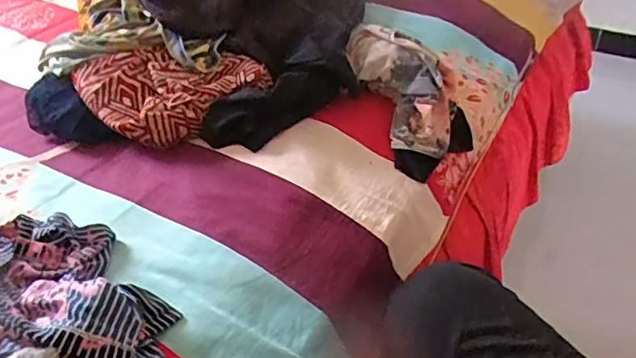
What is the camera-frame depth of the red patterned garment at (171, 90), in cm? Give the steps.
Opposite edges: (88, 108), (269, 74)
Real size parallel to the image plane ≈ 23.5 cm
Size in pixels = √((269 − 88)² + (108 − 74)²) = 184 px
Focal length ≈ 540 px
Distance from the camera = focal length × real size ÷ size in pixels = 540 × 23.5 ÷ 184 = 69.0 cm
